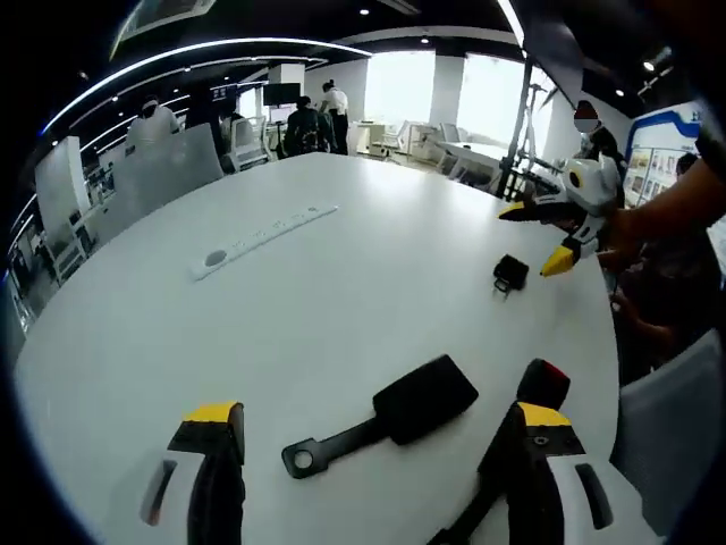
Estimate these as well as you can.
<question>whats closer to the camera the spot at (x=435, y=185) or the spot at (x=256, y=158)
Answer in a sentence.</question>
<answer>That would be the spot at (x=435, y=185).</answer>
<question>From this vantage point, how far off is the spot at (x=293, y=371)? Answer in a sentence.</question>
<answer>I'd say 205 mm.</answer>
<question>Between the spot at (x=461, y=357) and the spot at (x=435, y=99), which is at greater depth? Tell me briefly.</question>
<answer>The spot at (x=435, y=99).</answer>
